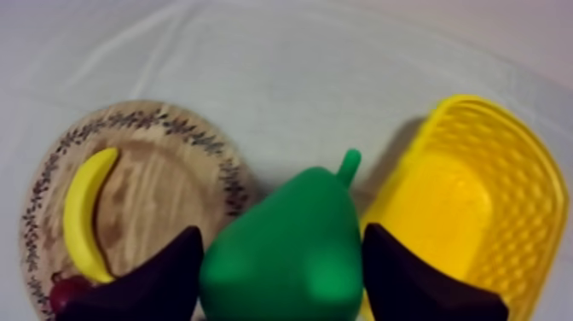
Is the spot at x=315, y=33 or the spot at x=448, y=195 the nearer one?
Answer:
the spot at x=448, y=195
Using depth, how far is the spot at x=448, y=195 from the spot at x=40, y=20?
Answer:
approximately 65.4 cm
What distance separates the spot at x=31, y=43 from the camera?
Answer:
approximately 37.9 cm
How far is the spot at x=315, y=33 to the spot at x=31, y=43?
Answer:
approximately 44.7 cm
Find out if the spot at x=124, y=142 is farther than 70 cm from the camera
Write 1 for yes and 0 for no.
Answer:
0
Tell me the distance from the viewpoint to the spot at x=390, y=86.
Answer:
approximately 37.6 cm
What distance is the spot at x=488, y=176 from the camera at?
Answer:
approximately 33.2 cm
